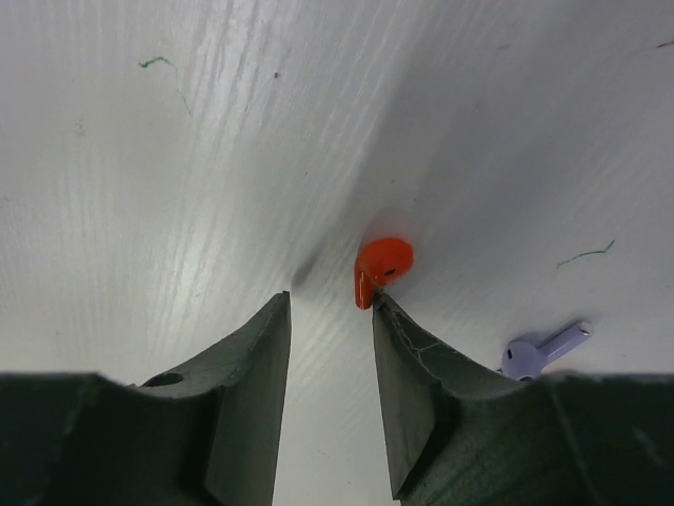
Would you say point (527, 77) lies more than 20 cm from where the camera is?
nope
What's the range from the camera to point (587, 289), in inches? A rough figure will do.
It's about 5 in away.
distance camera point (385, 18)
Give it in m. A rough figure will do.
Looks like 0.10 m.
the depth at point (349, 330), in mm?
164 mm or so.
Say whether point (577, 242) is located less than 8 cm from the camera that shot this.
nope
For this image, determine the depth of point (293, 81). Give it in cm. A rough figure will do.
Looks like 11 cm.
